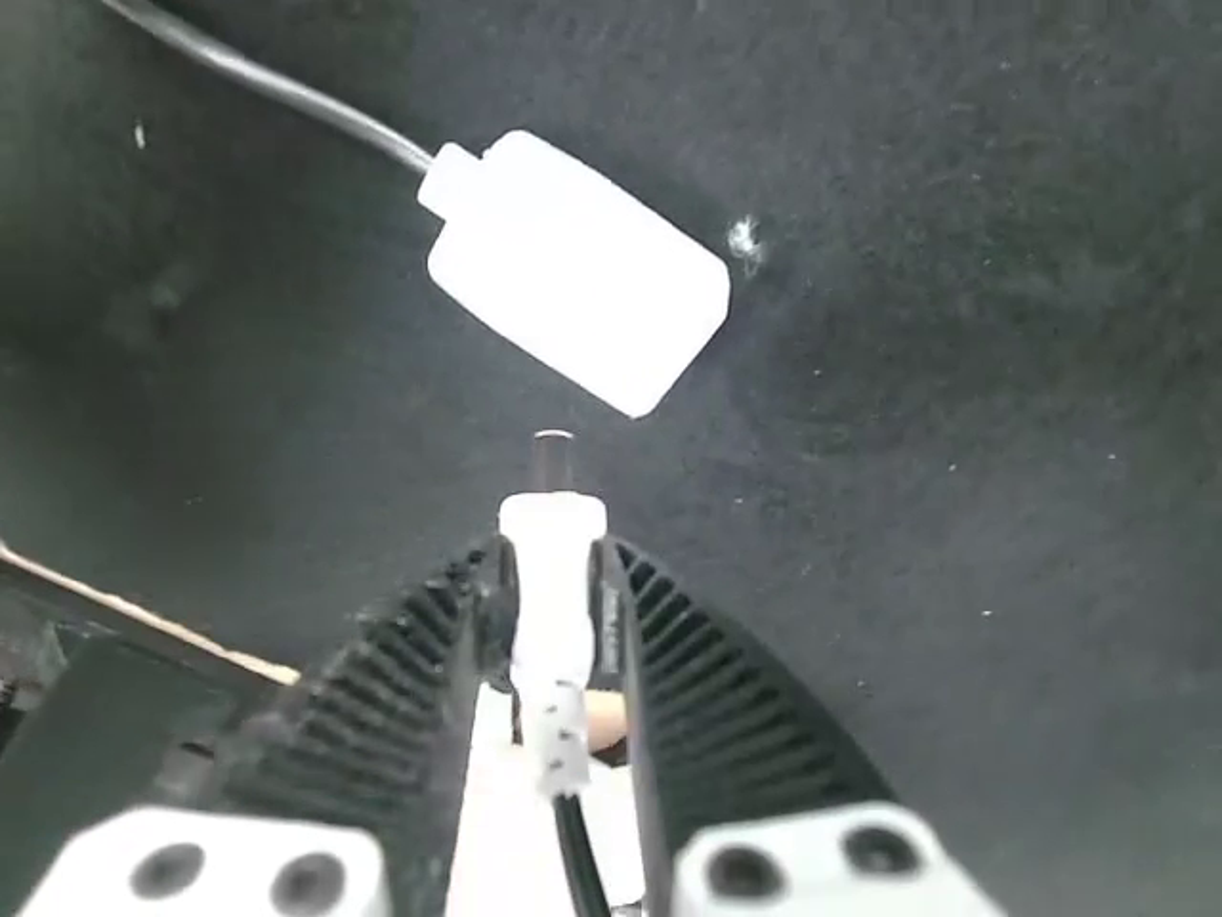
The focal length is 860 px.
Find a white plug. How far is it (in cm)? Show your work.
Location: (548, 253)
Endpoints: (430, 170), (696, 357)
Apparent span = sqrt((696 - 430)^2 + (357 - 170)^2) = 325 px
Physical span: about 5.7 cm
Distance from the camera = focal length * physical span / apparent span = 860 * 5.7 / 325 = 15.1 cm
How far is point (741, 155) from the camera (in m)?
0.154
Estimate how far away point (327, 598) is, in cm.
22.5
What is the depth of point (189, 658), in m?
0.237
